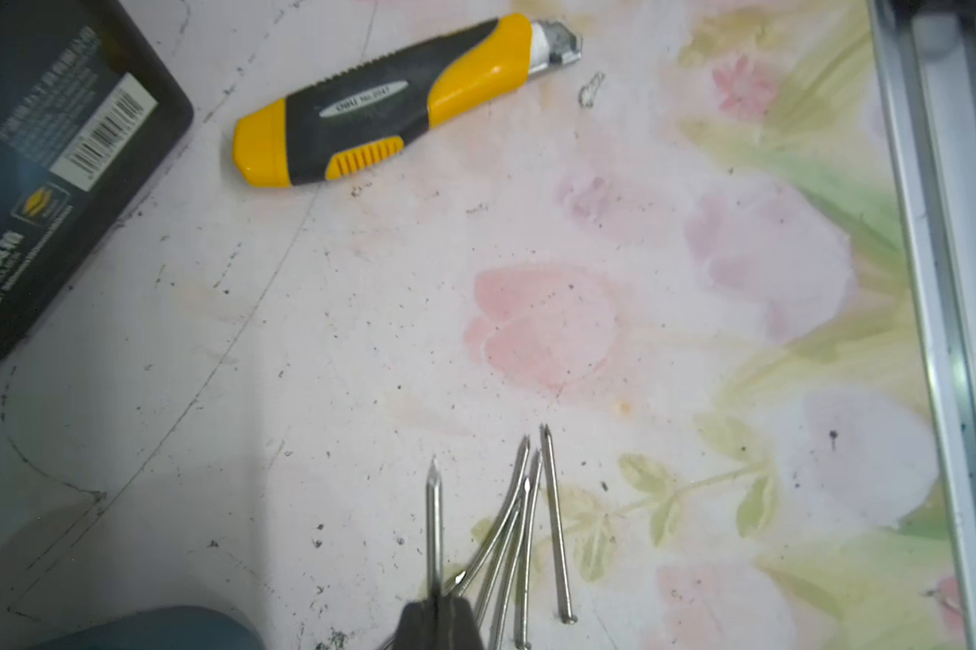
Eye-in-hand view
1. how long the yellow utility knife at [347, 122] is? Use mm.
About 156mm
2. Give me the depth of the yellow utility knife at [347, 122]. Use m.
About 0.201m
